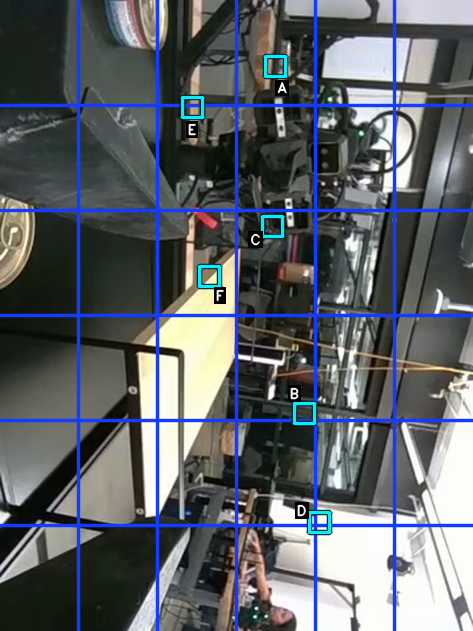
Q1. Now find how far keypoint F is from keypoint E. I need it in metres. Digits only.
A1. 0.40

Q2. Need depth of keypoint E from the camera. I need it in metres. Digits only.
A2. 0.76

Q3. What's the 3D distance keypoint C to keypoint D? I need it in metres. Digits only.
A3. 4.40

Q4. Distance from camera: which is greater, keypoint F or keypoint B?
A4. keypoint B

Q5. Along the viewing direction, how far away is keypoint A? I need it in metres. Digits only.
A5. 1.44

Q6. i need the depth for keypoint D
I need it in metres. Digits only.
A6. 4.31

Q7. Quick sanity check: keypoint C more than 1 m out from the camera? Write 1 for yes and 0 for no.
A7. 0

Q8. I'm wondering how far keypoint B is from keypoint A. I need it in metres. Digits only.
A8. 3.61

